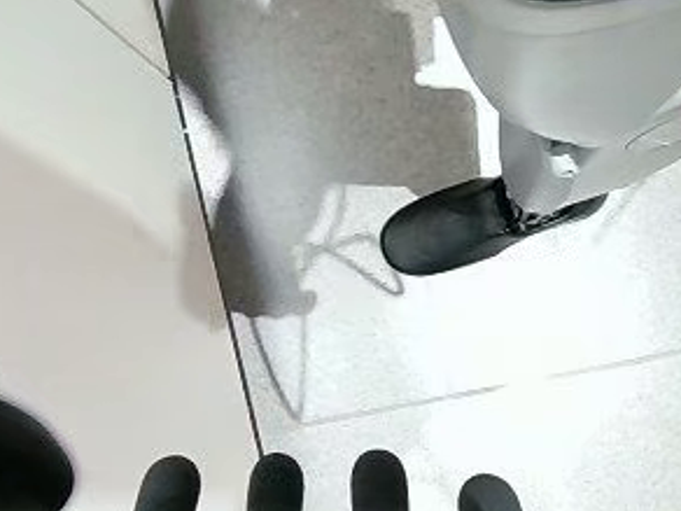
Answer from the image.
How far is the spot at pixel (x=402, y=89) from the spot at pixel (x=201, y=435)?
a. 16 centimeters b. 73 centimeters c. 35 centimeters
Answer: c
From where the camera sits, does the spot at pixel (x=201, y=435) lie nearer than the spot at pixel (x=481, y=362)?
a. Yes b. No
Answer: a
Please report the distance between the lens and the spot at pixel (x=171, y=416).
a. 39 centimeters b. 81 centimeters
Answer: a
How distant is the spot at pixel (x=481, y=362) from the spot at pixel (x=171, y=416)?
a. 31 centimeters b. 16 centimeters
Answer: a
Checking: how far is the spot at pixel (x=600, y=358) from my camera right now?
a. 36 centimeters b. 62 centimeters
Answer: b
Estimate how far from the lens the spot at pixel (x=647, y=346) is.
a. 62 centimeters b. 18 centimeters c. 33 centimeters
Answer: a
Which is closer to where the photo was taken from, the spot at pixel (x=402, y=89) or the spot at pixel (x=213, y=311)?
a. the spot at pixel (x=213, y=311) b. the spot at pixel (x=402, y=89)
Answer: a
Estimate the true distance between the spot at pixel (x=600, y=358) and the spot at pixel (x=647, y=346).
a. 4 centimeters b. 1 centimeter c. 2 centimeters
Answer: a
